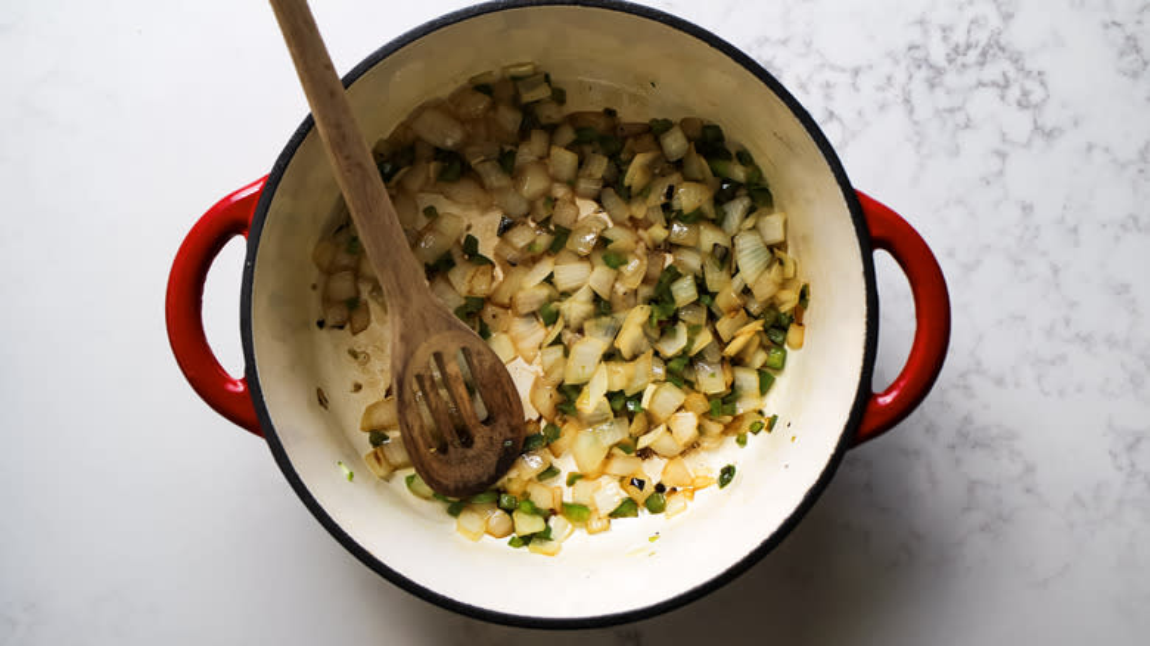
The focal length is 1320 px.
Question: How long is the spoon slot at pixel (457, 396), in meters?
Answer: 0.039m.

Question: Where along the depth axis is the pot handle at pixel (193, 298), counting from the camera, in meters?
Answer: 0.503m.

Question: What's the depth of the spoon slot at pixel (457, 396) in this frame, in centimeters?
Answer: 54.3cm.

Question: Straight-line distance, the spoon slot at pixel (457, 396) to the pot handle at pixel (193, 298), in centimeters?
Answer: 11.2cm.

